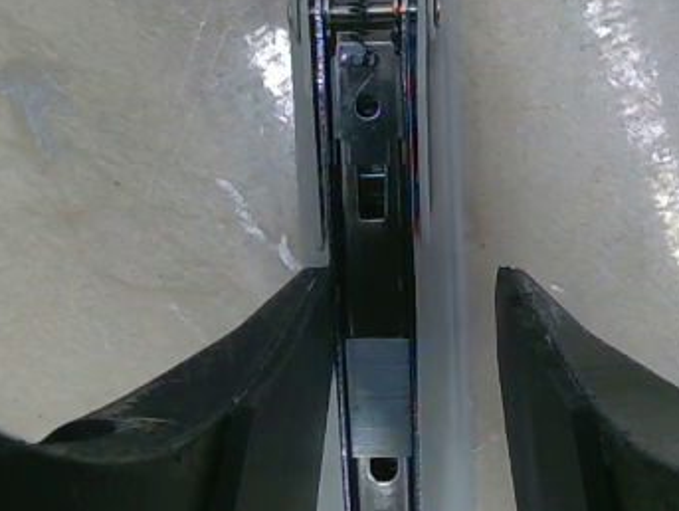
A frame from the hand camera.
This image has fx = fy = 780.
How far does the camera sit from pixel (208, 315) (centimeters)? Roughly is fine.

18cm

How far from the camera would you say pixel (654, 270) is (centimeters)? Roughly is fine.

16cm

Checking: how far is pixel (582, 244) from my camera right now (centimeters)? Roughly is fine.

16cm

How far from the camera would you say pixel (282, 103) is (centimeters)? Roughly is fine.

16cm

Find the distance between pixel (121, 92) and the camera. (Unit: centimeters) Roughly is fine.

16cm

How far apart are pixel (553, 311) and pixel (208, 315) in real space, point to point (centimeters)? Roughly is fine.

9cm

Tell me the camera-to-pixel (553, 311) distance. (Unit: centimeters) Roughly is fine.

12cm

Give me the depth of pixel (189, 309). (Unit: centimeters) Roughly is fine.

18cm

